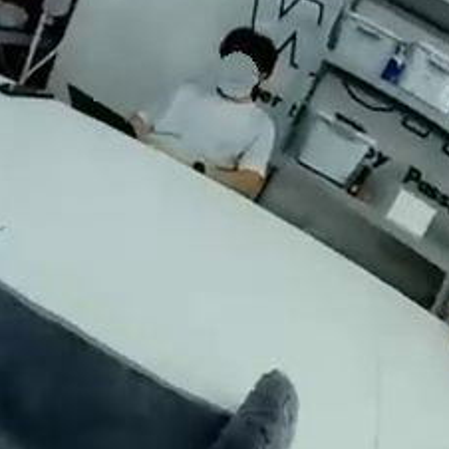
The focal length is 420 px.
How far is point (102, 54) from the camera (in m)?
2.622
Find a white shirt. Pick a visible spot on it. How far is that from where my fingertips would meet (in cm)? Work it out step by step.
Where the fingertips would meet: pixel (227, 431), depth ≈ 12.8 cm
White shirt: pixel (217, 130), depth ≈ 162.0 cm
Forward = object depth − fingertip depth = 162.0 − 12.8 = 149.2 cm
Right of the fingertips ≈ 9.0 cm
Down from the fingertips ≈ -58.1 cm
Straight-line distance = √(forward² + right² + down²) = √(149.2² + 9.0² + (-58.1)²) = 160.4 cm
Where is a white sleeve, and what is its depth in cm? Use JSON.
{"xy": [257, 153], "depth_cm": 163.3}
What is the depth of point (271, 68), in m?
1.582
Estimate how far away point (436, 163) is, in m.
2.417
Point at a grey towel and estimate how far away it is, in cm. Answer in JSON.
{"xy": [58, 428], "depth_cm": 27.0}
